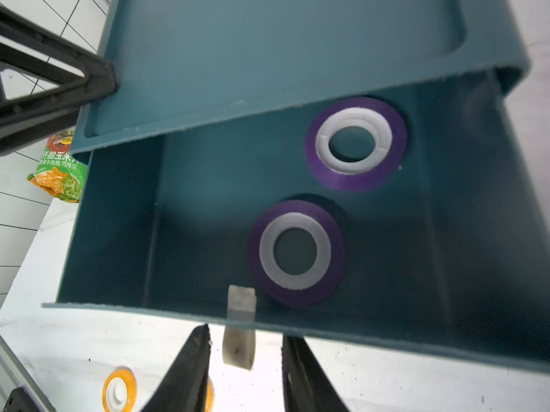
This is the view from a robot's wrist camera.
the depth at the point at 34,265 (centimetres)? Answer in JSON.
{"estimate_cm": 40.8}
Would you say the point at 66,374 or the point at 166,103 is farther from the camera? Answer in JSON.
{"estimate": "point at 66,374"}
Length of the straight line joining the point at 21,247 and the point at 372,157 (centimetres)? Answer in JSON.
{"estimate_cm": 70.9}
Work out how far the point at 183,90 is from the camera's viewpoint. Report lengths in centimetres. Answer in JSON.
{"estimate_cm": 11.0}
Estimate the real-world distance between the point at 166,103 and the point at 66,374. Report lengths in centimetres. Answer in JSON.
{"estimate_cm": 45.7}
Tell me the distance from the viewpoint to the point at 21,247. Report lengths in centimetres. Answer in JSON.
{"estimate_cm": 45.0}
